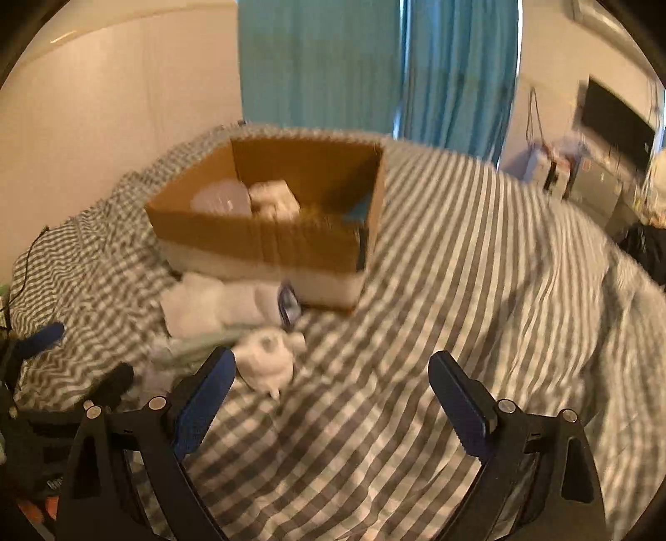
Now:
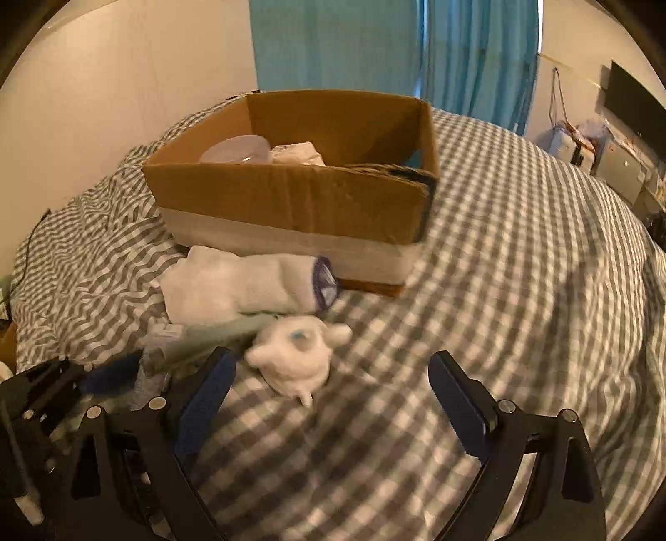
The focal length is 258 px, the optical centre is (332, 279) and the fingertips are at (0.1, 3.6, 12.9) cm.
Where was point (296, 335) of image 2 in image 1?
[264, 341]
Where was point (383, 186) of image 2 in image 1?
[328, 233]
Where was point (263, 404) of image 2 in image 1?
[241, 397]
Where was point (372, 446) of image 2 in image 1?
[324, 429]
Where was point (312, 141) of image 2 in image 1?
[286, 179]
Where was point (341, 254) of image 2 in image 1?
[300, 282]
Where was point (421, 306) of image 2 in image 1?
[369, 323]
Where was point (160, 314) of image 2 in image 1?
[158, 328]
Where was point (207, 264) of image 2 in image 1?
[198, 288]
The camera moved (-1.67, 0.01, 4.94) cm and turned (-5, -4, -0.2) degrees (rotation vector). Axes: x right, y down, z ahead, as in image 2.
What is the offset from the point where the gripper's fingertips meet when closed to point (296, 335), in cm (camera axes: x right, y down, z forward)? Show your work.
Same point in image 1: (264, 341)
Lens distortion: too large to triangulate
Depth ≈ 12.1 cm
Right of the camera = (x - centre x) · depth / focal length = (296 - 332) · 12.1 / 258 = -1.7 cm
Down from the camera = (y - centre y) · depth / focal length = (335 - 279) · 12.1 / 258 = 2.6 cm
From the fingertips = (right, down, depth) - fingertips = (-1.7, 2.6, 12.1) - (0.1, 3.6, 12.9) = (-1.8, -1.0, -0.8) cm
Would closing now pinch that exact spot? maybe
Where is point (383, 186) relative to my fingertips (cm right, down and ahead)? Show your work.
Same point in image 1: (328, 233)
Lens distortion: too large to triangulate
Depth ≈ 11.9 cm
Right of the camera ≈ 2.5 cm
Down from the camera ≈ -4.6 cm
From the fingertips = (right, down, depth) - fingertips = (2.5, -4.6, 11.9) - (0.1, 3.6, 12.9) = (2.4, -8.2, -1.0) cm
Would closing now pinch that exact spot? no
